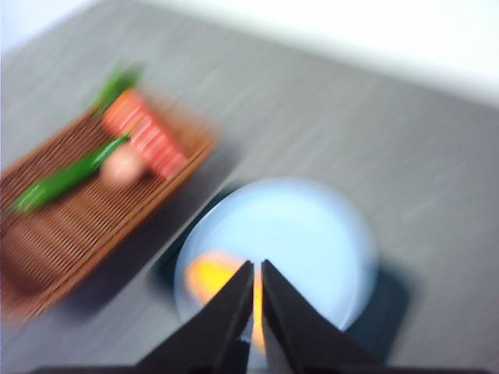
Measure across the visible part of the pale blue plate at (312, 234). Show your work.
Physical size ~ 23.0 cm
Edge pixels: (182, 246), (376, 257)
Size in the image = sqrt((376 - 182)**2 + (257 - 246)**2) = 194 px
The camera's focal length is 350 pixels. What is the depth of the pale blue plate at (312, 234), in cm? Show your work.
Depth = focal length * physical size / size in the image = 350 * 23.0 / 194 = 41.5 cm
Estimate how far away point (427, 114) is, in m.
0.558
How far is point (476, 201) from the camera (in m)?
0.452
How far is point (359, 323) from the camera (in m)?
0.365
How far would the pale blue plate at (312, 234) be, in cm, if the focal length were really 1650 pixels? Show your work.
Depth = focal length * physical size / size in the image = 1650 * 23.0 / 194 = 195.6 cm
